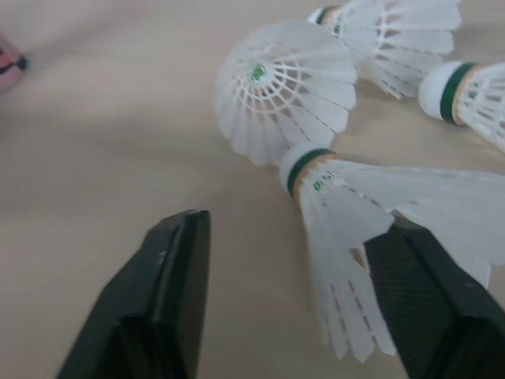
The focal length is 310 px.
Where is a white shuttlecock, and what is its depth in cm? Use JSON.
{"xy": [286, 94], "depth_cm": 16.0}
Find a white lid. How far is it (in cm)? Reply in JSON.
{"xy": [432, 88], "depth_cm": 14.2}
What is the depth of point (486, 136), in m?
0.127
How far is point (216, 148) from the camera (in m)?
0.174
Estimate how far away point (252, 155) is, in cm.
16.2
